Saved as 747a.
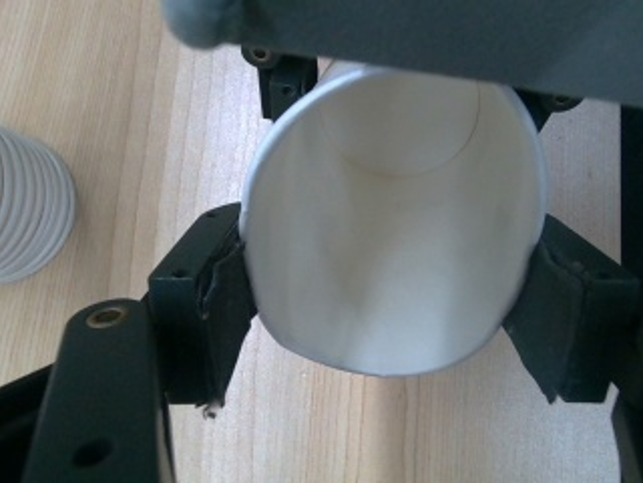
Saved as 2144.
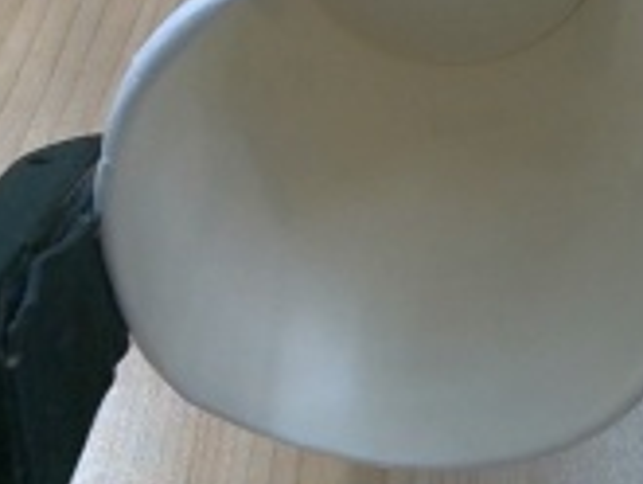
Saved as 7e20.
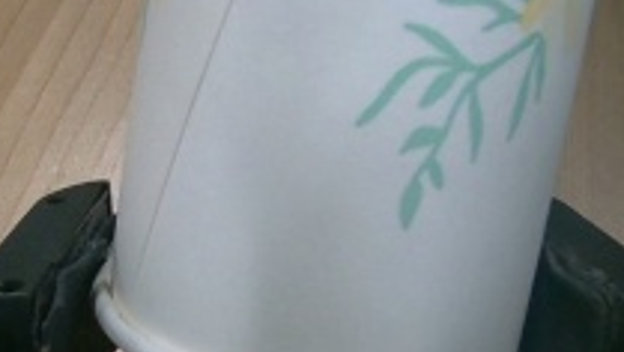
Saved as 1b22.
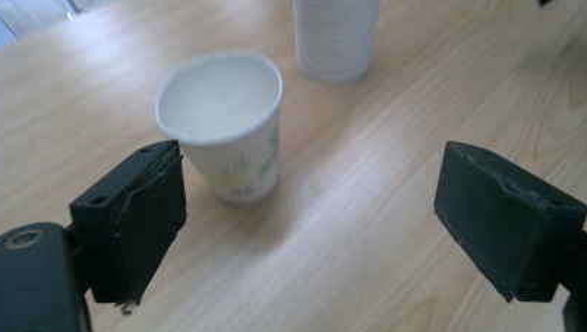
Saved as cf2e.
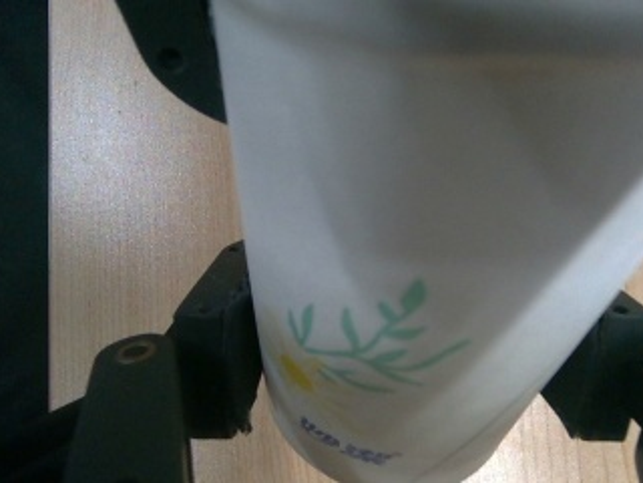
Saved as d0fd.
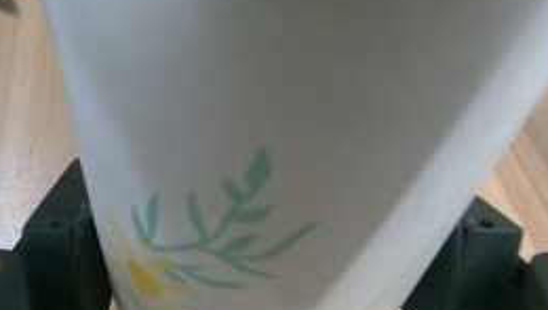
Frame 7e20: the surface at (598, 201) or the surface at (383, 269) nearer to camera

The surface at (383, 269).

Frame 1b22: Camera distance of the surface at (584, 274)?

6.1 cm.

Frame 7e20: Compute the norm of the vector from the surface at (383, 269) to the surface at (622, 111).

15.5 cm.

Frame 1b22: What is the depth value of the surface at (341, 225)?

20.9 cm.

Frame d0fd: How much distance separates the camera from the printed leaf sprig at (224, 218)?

5.1 cm.

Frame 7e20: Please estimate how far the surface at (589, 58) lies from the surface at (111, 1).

14.7 cm.

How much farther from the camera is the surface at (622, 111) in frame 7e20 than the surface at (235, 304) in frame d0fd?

13.4 cm.

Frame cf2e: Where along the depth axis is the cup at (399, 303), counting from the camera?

4.9 cm.

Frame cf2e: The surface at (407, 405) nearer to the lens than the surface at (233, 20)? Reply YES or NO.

NO.

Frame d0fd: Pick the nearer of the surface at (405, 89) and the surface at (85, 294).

The surface at (405, 89).

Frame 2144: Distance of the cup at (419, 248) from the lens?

11.4 cm.

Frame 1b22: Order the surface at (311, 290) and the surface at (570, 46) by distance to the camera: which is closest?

The surface at (311, 290).

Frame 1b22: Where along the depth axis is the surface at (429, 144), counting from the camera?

24.4 cm.

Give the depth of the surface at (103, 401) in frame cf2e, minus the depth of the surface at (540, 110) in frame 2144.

-6.2 cm.

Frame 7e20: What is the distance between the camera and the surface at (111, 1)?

20.4 cm.

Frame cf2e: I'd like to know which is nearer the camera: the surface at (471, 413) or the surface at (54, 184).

The surface at (471, 413).

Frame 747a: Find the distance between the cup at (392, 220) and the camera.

12.5 cm.

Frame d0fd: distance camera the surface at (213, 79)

4.1 cm.

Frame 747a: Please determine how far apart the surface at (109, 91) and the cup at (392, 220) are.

17.3 cm.

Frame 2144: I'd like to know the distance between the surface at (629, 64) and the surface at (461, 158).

3.0 cm.

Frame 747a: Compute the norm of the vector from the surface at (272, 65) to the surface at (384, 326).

6.4 cm.

